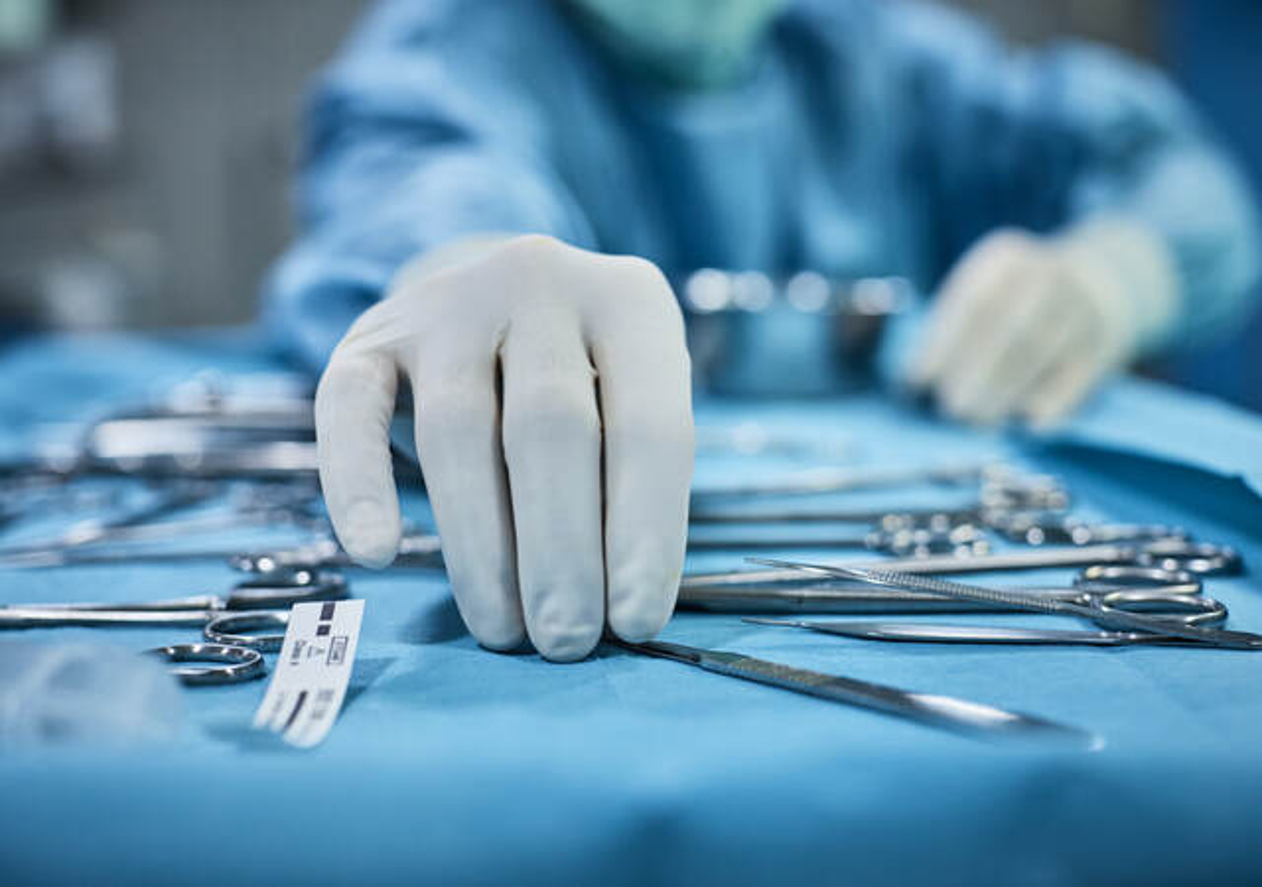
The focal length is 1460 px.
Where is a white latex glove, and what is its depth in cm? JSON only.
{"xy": [525, 438], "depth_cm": 35.7}
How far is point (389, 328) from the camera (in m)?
0.39
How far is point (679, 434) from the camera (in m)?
0.36
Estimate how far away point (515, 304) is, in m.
0.38
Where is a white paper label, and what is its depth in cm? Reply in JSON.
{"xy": [312, 671], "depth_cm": 34.3}
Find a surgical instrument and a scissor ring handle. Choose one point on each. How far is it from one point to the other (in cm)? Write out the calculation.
Surgical instrument: at (992, 562), depth ≈ 42.6 cm
Scissor ring handle: at (1164, 606), depth ≈ 38.4 cm
Difference across the image ≈ 3.6 cm
Depth difference = 42.6 - 38.4 = 4.2 cm
Total distance = √(difference across the image² + depth difference²) = √(3.6² + 4.2²) = 5.5 cm
